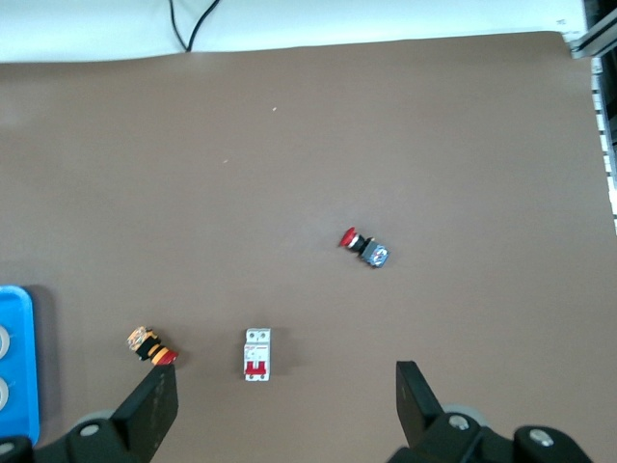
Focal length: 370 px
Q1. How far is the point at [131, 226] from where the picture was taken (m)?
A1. The depth is 0.632 meters.

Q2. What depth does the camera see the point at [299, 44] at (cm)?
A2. Roughly 67.5 centimeters.

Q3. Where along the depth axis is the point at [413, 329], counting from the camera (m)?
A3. It's roughly 0.639 meters from the lens.

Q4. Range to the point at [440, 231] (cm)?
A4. 65.6 centimeters or so.

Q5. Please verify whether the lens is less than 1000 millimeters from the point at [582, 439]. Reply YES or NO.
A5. YES

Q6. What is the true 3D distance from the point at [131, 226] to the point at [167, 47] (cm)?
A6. 32.6 centimeters or so.

